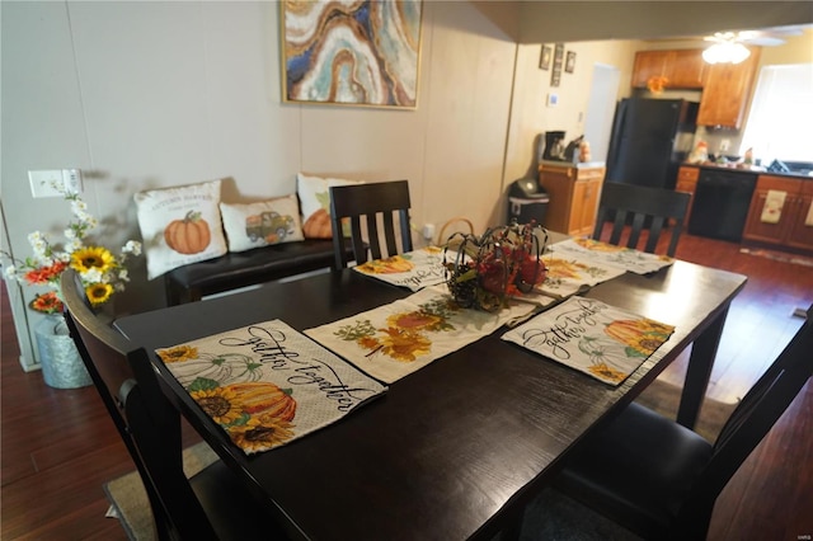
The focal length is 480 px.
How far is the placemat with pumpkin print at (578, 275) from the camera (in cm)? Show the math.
Edge pixels: (542, 256), (622, 274)
Actual size ≈ 29.7 cm
Size in the image = √((622 − 542)² + (274 − 256)²) = 82 px
Distance from the camera = focal length × actual size ÷ size in the image = 480 × 29.7 ÷ 82 = 173.9 cm
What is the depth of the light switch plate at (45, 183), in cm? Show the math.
Edge pixels: (29, 184), (64, 184)
Actual size ≈ 15.4 cm
Size in the image = 64 − 29 = 35 px
Distance from the camera = focal length × actual size ÷ size in the image = 480 × 15.4 ÷ 35 = 211.2 cm
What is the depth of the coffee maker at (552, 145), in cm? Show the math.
Edge pixels: (553, 130), (553, 160)
Actual size ≈ 31.0 cm
Size in the image = 160 − 130 = 30 px
Distance from the camera = focal length × actual size ÷ size in the image = 480 × 31.0 ÷ 30 = 496.0 cm
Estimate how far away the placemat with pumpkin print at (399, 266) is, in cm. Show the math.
Edge pixels: (355, 271), (443, 250)
Actual size ≈ 31.9 cm
Size in the image = √((443 − 355)² + (271 − 250)²) = 90 px
Distance from the camera = focal length × actual size ÷ size in the image = 480 × 31.9 ÷ 90 = 170.1 cm
